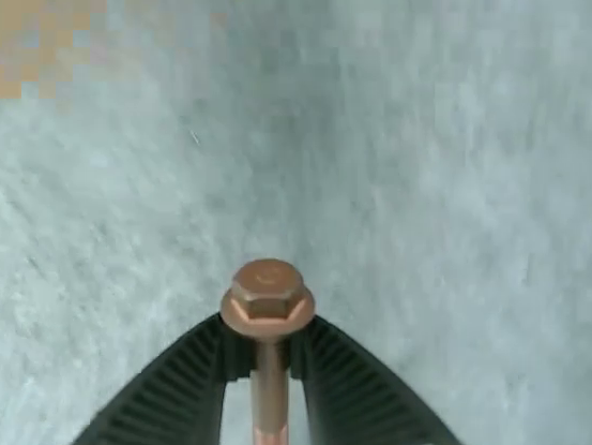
**How far into the scene is the spot at [556, 419], counting from the camera? Report lengths in inches.**
8.7 inches

**What is the depth value of the spot at [309, 323]? Report lengths in inches.**
4.8 inches

**More than 2 inches between the camera and the copper bolt @ [266, 331]? (Y/N)**
Y

**I'd like the distance from the camera to the spot at [511, 237]. Report lengths in inches.**
8.5 inches

**Please report the distance between the lens and the spot at [376, 346]. Report lengths in inches.**
8.8 inches

